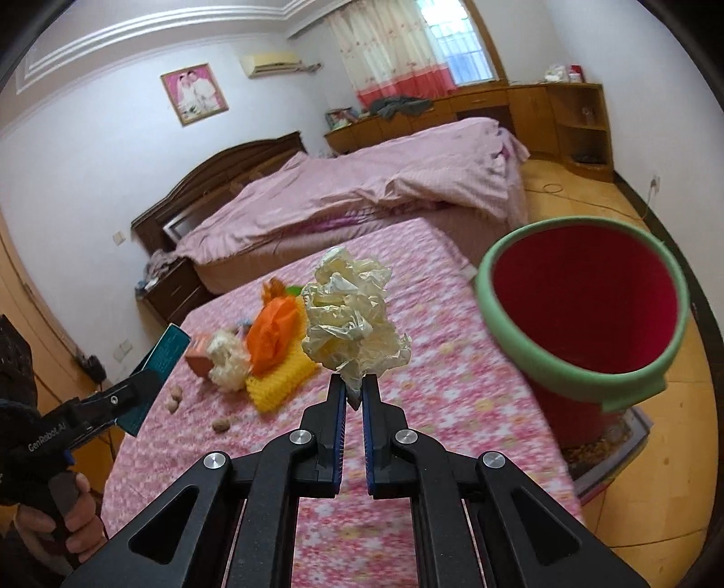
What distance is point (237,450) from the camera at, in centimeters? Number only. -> 23.5
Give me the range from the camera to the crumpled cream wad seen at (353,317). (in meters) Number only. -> 0.123
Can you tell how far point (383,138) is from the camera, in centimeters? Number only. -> 282.2
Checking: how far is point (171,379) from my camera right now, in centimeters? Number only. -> 39.4
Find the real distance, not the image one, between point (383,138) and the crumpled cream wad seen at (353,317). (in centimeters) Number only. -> 337.5
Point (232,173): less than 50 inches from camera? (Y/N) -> N
